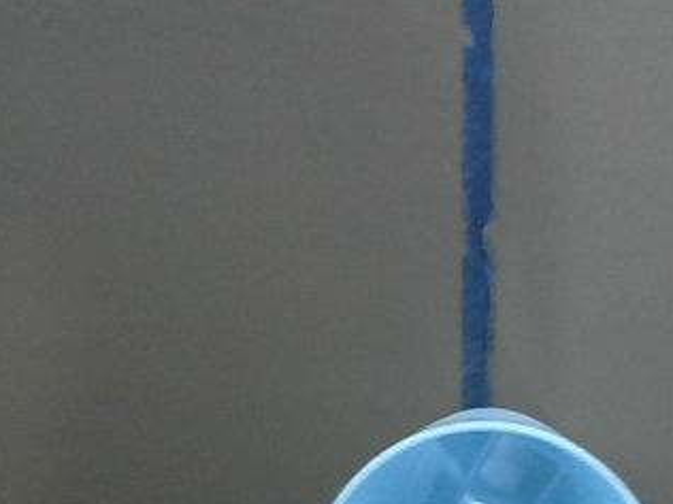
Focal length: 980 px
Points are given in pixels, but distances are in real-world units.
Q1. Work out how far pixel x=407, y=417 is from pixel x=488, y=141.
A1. 85 mm

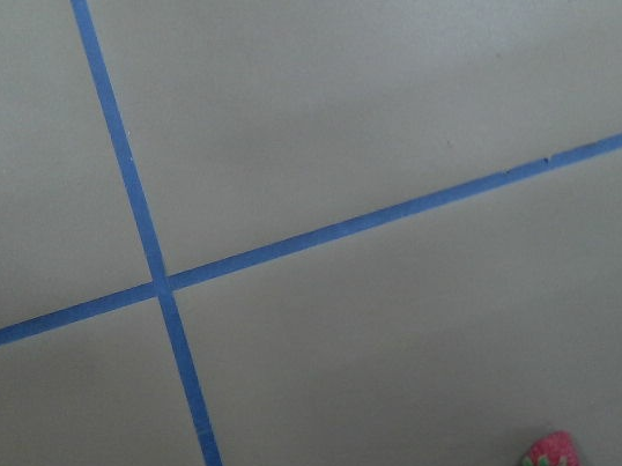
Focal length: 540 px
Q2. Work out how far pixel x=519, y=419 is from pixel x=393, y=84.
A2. 233 mm

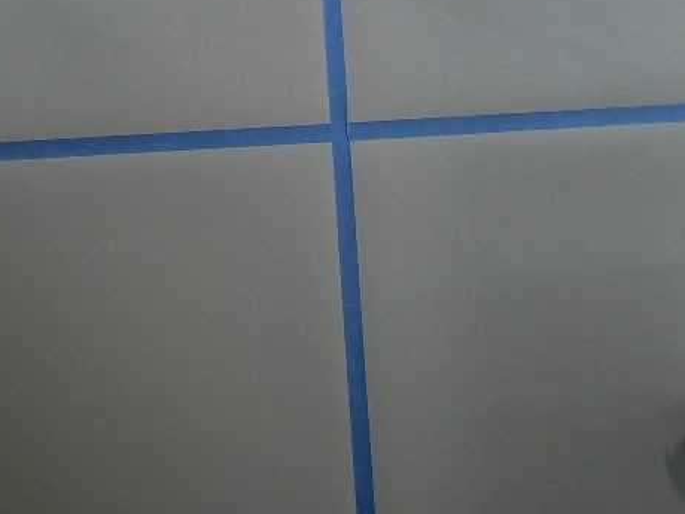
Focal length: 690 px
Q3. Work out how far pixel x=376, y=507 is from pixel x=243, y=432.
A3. 80 mm

